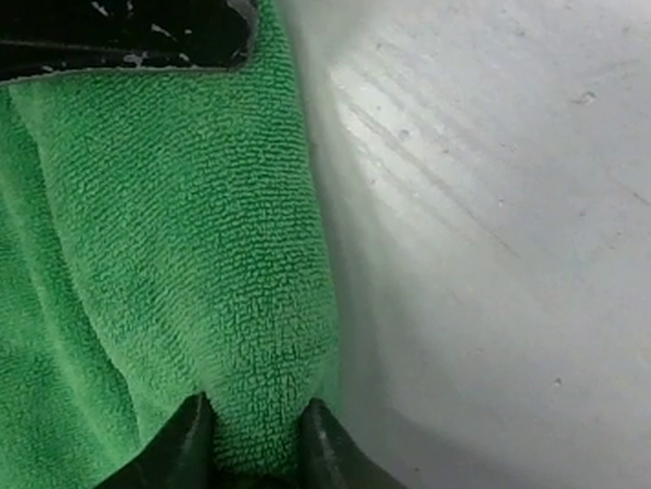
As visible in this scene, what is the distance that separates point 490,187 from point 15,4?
3.41 inches

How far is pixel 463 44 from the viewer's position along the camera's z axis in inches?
5.31

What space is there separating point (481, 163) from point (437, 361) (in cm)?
4.0

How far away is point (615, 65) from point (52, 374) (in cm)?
14.1

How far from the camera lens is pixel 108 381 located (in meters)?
0.162

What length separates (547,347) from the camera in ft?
0.446

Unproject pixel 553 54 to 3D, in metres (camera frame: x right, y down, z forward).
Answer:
(0.038, -0.032, 0.128)

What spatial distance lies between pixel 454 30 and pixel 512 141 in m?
0.022

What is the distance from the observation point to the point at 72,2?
11.6cm

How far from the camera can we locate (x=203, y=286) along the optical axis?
5.48 inches

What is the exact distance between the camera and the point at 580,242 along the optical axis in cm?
13.1

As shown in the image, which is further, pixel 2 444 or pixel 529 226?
pixel 2 444

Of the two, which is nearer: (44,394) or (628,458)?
(628,458)

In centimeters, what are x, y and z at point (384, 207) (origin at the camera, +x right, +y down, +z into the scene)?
(1.2, -0.7, 14.6)

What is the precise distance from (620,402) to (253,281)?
7.1 cm

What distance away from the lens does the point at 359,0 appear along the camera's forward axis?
0.467 ft

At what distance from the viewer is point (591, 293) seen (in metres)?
0.131

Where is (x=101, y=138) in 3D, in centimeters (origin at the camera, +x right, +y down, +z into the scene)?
(-4.5, -2.1, 14.6)

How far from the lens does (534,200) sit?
5.24 inches

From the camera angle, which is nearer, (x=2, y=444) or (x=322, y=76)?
(x=322, y=76)

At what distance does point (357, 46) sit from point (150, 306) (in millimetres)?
65

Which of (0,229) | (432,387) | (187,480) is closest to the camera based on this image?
(187,480)

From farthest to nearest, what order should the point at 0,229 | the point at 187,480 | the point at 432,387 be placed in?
the point at 0,229 → the point at 432,387 → the point at 187,480
